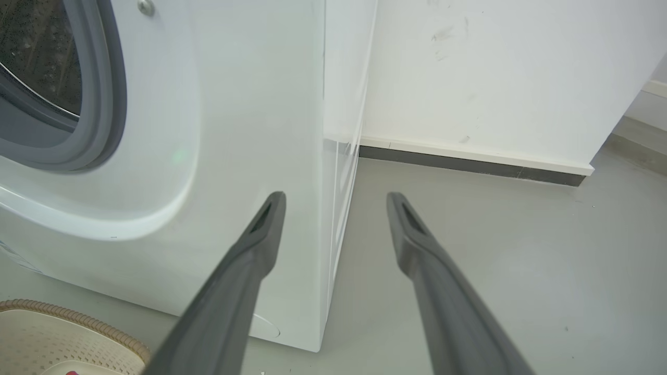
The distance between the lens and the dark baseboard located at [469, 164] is 79 cm.
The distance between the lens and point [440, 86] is 68 cm.
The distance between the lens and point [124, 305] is 45 cm.
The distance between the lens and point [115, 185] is 25 cm.
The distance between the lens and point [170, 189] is 23 cm.
